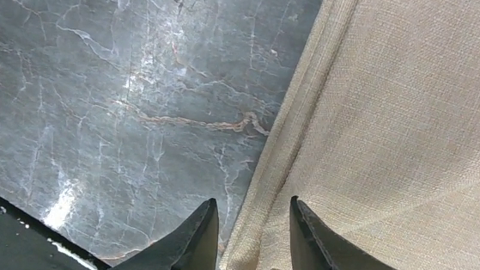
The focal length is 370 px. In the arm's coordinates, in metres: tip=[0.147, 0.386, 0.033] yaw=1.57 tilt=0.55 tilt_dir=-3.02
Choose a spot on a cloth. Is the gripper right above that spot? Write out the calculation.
Cloth: at (445, 143)
Going straight down, the gripper lands at: (257, 186)
Gap right in the image ≈ 0.078 m
Gap up in the image ≈ 0.023 m
Image right, in the arm's axes = (cos(yaw), sin(yaw)) = (cos(1.57), sin(1.57)) = (0.001, 1.000)
Image up, in the arm's axes = (-sin(yaw), cos(yaw)) = (-1.000, 0.001)
Move = gap right × image right + gap up × image up = 0.078 × (0.001, 1.000) + 0.023 × (-1.000, 0.001) = (-0.023, 0.078) m
Goal = tip + move = (0.147, 0.386) + (-0.023, 0.078) = (0.124, 0.464) m
Length of the move = √((-0.023)² + 0.078²) = 0.081 m
Lined up (within 0.02 m)? 0.081 ≥ 0.02, so no
